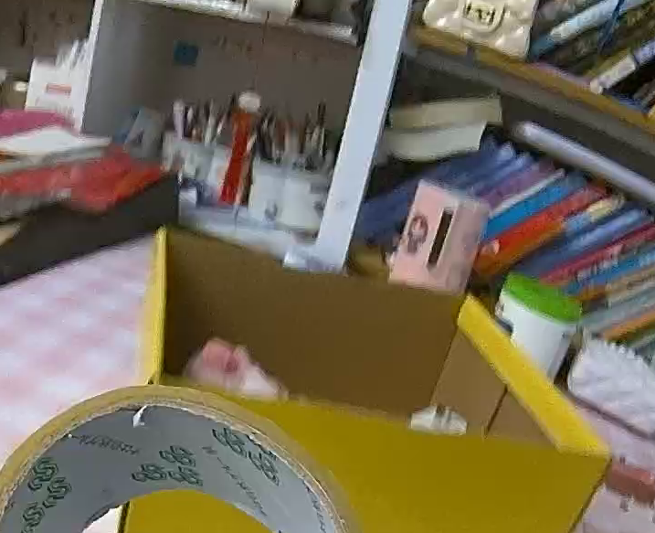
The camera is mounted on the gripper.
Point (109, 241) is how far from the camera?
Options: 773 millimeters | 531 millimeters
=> 773 millimeters
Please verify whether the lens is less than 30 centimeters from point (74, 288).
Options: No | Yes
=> No
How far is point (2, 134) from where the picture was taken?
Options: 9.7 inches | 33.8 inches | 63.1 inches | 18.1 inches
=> 33.8 inches
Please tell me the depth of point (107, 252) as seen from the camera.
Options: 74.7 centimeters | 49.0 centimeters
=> 74.7 centimeters
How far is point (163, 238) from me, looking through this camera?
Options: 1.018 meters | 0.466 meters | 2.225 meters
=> 0.466 meters
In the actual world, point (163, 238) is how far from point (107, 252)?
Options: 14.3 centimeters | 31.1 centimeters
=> 31.1 centimeters
